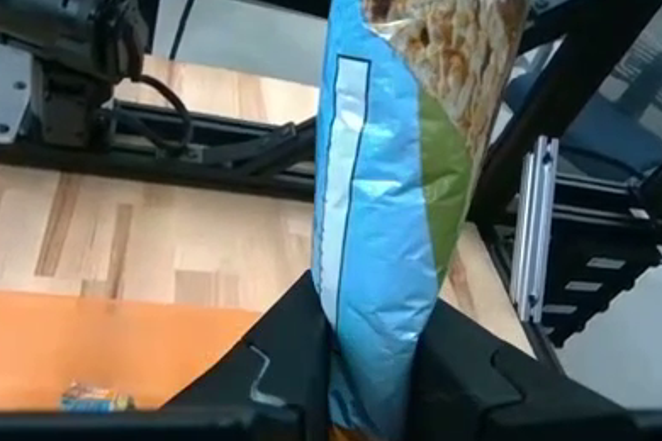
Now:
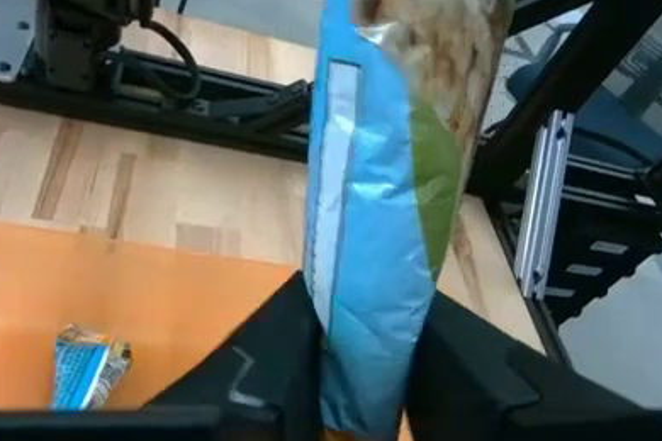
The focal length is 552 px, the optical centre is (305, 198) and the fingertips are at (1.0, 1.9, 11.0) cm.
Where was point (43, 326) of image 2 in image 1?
[48, 385]
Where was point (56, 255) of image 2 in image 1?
[58, 316]
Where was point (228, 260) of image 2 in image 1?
[224, 310]
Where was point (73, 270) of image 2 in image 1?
[76, 329]
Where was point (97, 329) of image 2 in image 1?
[101, 385]
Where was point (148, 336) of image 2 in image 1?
[151, 388]
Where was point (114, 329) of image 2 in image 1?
[117, 383]
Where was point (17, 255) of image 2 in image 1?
[21, 318]
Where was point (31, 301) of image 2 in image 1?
[36, 360]
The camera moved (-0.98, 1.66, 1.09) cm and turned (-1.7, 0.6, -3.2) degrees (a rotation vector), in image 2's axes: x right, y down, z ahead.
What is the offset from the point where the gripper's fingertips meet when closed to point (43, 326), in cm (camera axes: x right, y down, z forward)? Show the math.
Same point in image 1: (48, 385)
Lens distortion: small
Without the rotation = (48, 385) rotated by (1.7, -0.6, 3.2) degrees = (34, 353)
Disparity in y = 353 − 326 = 27 px
Pixels from centre = 353 − 198 = 155 px
Depth = (focal length × move down − pixels from centre × move ahead) ÷ disparity = (552 × 1.66 − 155 × 1.09) ÷ 27 = (916.32 − 168.95) ÷ 27 = 747.37 ÷ 27 = 27.7 cm
Right of the camera ≈ -13.3 cm
Down from the camera ≈ 6.5 cm
From the fingertips = (right, down, depth) − fingertips = (-13.3, 6.5, 27.7) − (1.0, 1.9, 11.0) = (-14.3, 4.6, 16.7) cm
If I closed now, would that point be between the fingertips? no
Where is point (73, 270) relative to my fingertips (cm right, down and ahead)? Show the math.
Same point in image 1: (76, 329)
Lens distortion: small
Without the rotation = (76, 329) rotated by (1.7, -0.6, 3.2) degrees = (64, 299)
Disparity in y = 299 − 270 = 29 px
Pixels from centre = 299 − 198 = 101 px
Depth = (focal length × move down − pixels from centre × move ahead) ÷ disparity = (552 × 1.66 − 101 × 1.09) ÷ 29 = (916.32 − 110.09) ÷ 29 = 806.23 ÷ 29 = 27.8 cm
Right of the camera = (x − centre x) × depth ÷ focal length = (73 − 305) × 27.8 ÷ 552 = -11.7 cm
Down from the camera = (y − centre y) × depth ÷ focal length = (270 − 198) × 27.8 ÷ 552 = 3.6 cm
From the fingertips = (right, down, depth) − fingertips = (-11.7, 3.6, 27.8) − (1.0, 1.9, 11.0) = (-12.7, 1.7, 16.8) cm
If I closed now, would that point be between the fingertips? no
